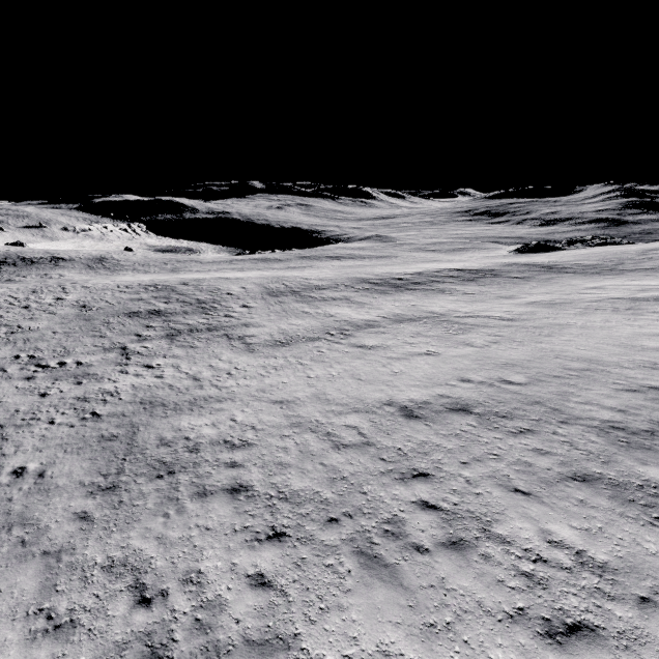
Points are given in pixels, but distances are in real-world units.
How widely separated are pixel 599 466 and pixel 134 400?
18.0m

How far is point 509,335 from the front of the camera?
20082 millimetres

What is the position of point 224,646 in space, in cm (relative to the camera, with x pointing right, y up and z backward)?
(-182, -548, -573)

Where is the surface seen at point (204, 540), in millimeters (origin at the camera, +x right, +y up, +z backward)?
(-2969, -5018, -7870)

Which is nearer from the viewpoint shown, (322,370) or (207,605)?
(207,605)

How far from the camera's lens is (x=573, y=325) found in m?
20.7

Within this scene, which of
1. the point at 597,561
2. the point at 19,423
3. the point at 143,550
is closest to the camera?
the point at 597,561

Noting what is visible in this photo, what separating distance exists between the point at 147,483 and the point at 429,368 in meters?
12.4

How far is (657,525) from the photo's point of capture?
7.07m

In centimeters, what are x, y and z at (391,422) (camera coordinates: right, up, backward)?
(222, -334, -1193)

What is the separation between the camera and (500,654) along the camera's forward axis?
524 cm

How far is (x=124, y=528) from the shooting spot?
8480 millimetres

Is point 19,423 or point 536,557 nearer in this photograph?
point 536,557

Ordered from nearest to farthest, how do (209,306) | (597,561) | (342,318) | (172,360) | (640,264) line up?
(597,561), (172,360), (342,318), (209,306), (640,264)

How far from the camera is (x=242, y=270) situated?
6217cm

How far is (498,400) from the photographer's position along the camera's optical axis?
12.6 meters

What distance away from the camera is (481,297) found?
105 feet

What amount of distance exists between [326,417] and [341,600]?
673 cm

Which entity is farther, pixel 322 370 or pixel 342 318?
pixel 342 318

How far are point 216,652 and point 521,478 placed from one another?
7.81m

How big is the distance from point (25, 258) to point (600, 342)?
104 meters

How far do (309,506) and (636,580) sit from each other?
21.7 ft

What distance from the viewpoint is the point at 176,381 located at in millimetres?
17503
